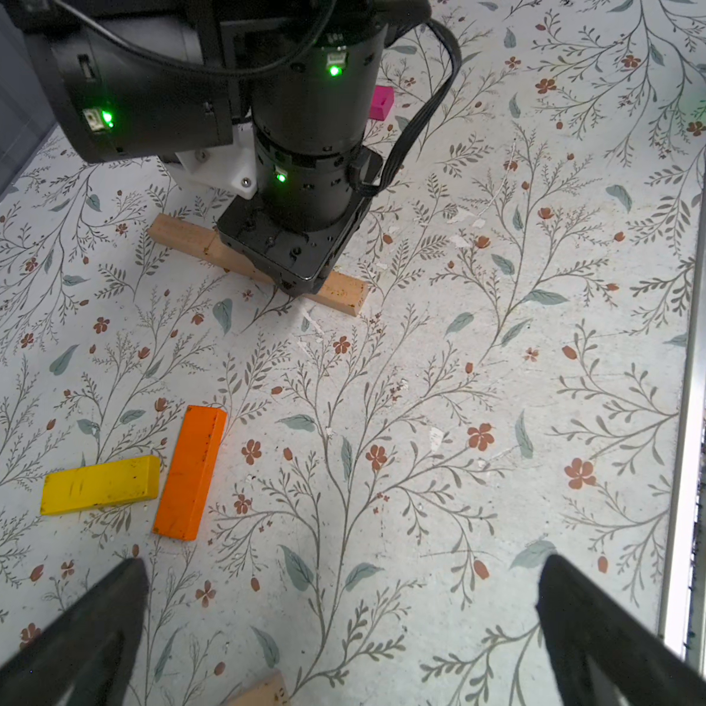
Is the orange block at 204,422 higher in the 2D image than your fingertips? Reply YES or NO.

YES.

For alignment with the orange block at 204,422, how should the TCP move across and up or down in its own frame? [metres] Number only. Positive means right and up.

(-0.103, -0.095)

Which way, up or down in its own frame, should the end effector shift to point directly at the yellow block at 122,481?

down

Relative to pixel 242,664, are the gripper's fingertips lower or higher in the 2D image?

Higher.

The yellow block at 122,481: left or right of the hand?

left

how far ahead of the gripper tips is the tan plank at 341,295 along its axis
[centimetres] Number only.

24.4

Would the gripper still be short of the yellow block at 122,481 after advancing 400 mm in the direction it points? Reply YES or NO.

NO.

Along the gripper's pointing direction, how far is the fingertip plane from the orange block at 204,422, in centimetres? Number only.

18.5

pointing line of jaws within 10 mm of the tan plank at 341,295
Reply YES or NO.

NO.

